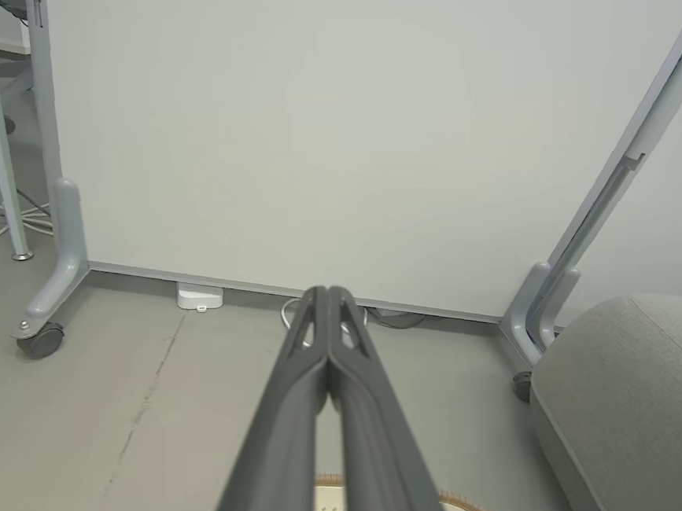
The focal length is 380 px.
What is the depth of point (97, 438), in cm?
54.2
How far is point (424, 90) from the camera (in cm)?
62.0
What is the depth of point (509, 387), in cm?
83.4
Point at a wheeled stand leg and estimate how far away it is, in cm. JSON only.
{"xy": [39, 335], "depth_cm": 61.1}
